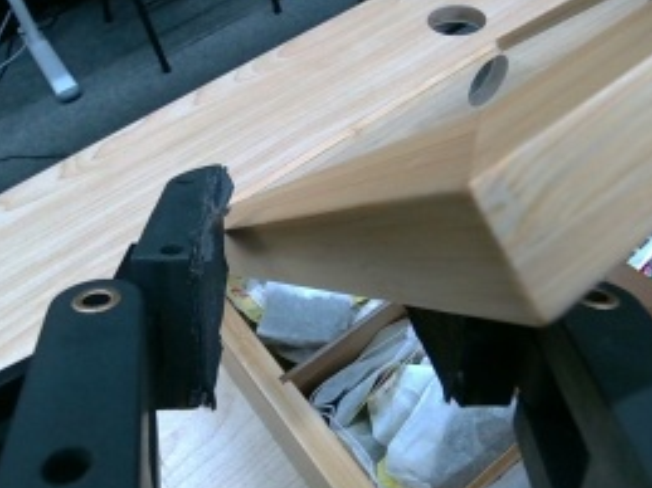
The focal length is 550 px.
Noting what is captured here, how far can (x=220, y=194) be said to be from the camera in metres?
0.110

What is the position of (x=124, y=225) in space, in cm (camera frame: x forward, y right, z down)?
(36.4, -13.8, -1.3)

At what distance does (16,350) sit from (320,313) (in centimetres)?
19.7

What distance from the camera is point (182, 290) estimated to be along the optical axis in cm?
7.9

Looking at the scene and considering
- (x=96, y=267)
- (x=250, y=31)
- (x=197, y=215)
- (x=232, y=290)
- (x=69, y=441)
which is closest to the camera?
(x=69, y=441)

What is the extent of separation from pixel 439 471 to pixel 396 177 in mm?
169

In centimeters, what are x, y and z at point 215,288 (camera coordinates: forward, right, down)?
(9.4, -1.9, 0.8)

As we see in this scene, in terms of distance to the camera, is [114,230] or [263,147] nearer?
[114,230]

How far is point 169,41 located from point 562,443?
1868mm

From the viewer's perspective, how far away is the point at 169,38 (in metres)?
1.739

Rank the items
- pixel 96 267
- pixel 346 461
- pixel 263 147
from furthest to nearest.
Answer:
pixel 263 147 > pixel 96 267 > pixel 346 461

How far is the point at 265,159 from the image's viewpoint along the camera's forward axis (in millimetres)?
392

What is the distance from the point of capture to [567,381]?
7.0cm

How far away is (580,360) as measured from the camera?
0.067 m

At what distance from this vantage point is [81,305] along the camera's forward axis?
7.1 centimetres

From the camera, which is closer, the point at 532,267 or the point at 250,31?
the point at 532,267

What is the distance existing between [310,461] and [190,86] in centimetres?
153.0

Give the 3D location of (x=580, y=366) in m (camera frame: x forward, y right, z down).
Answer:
(0.067, 0.029, 0.014)

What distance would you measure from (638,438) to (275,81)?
0.429 metres

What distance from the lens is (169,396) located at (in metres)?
0.083

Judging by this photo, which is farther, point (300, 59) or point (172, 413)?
point (300, 59)

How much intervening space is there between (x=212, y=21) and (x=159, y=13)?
222 millimetres

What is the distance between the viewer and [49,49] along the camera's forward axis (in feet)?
5.592
